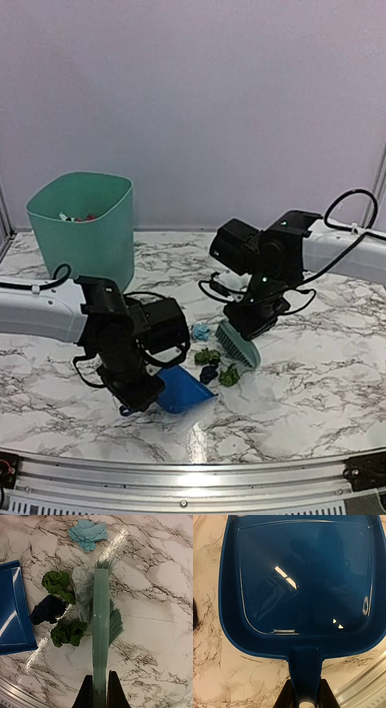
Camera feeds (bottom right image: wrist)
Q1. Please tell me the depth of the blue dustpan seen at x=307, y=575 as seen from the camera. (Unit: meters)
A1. 0.104 meters

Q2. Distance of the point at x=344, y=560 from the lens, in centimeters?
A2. 10.0 centimeters

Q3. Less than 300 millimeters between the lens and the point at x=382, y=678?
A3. yes

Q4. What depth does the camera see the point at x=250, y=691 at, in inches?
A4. 6.9 inches

